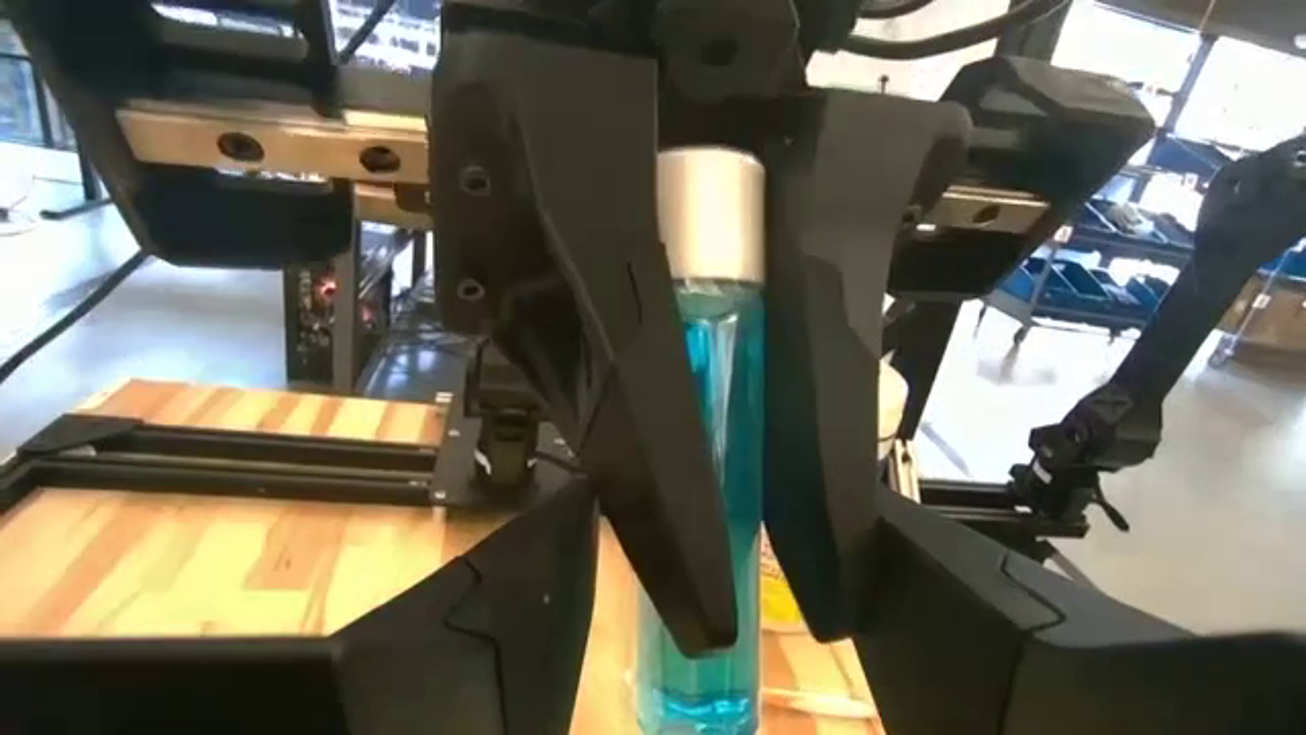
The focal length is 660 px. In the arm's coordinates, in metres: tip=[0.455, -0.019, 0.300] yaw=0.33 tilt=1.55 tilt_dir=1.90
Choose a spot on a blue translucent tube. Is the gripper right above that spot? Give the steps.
Blue translucent tube: pixel (696, 695)
Spot straight below the gripper: (718, 488)
Error right in the image ≈ -0.001 m
Error up in the image ≈ -0.026 m
Image right, in the arm's axes = (cos(yaw), sin(yaw)) = (cos(0.33), sin(0.33)) = (0.946, 0.324)
Image up, in the arm's axes = (-sin(yaw), cos(yaw)) = (-0.324, 0.946)
Move = error right × image right + error up × image up = -0.001 × (0.946, 0.324) + (-0.026) × (-0.324, 0.946) = (0.007, -0.025) m
Target = tip + move = (0.455, -0.019) + (0.007, -0.025) = (0.462, -0.044) m
Length of the move = √(0.007² + (-0.025)²) = 0.026 m
Lined up (within 0.02 m)? 0.026 ≥ 0.02, so no
